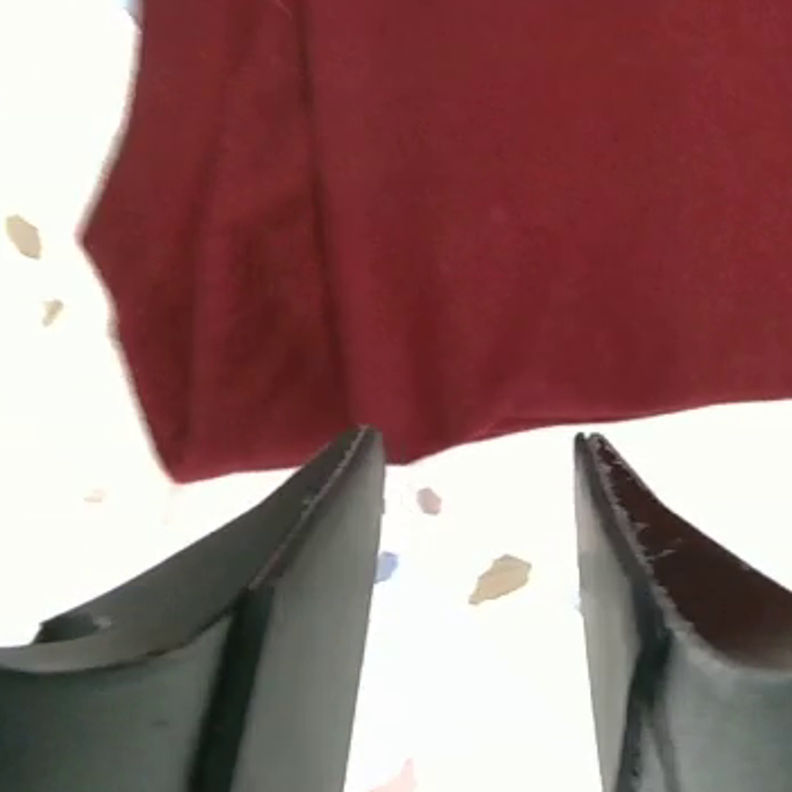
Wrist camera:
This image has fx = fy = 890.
### Would the tool's pointing direction hit within 0.049 metres of the red cloth near (x=582, y=87)?
Yes

### Say the depth of the red cloth near (x=582, y=87).
0.198 metres

